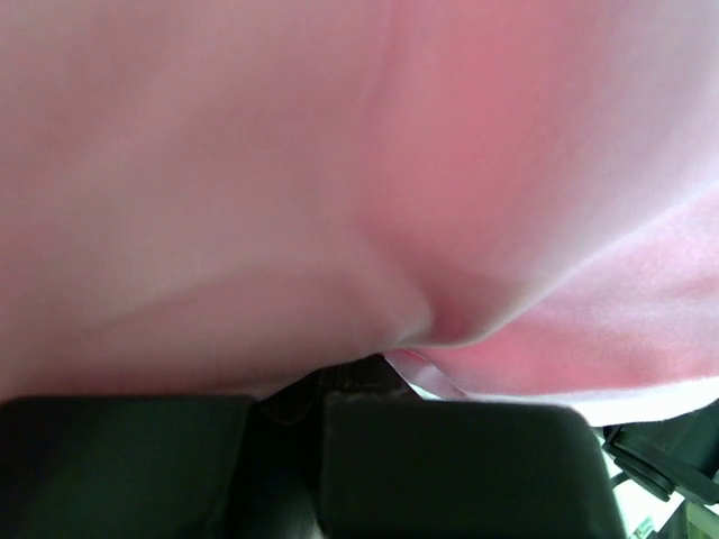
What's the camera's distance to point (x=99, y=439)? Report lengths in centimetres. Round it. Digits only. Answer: 3
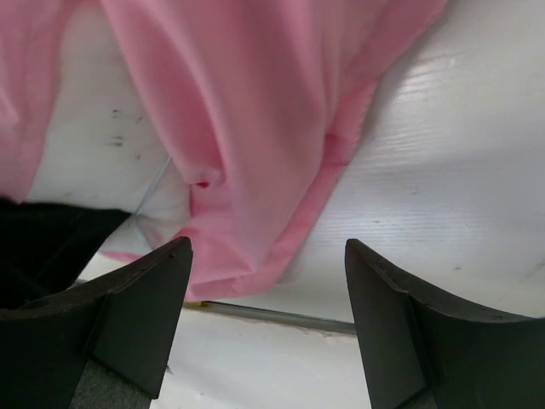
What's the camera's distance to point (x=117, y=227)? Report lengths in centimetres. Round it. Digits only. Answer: 25
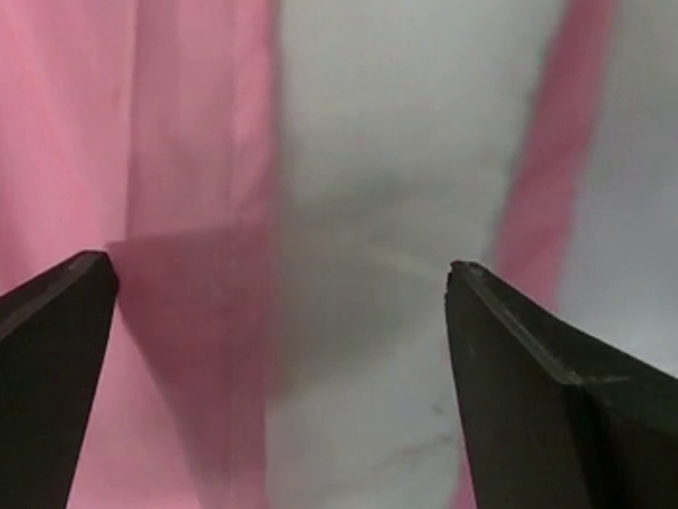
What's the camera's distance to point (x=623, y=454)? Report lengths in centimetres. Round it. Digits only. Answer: 7
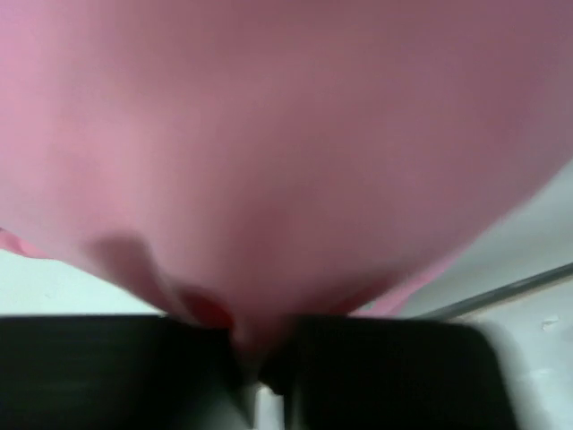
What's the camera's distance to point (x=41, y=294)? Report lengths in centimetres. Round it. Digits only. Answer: 27
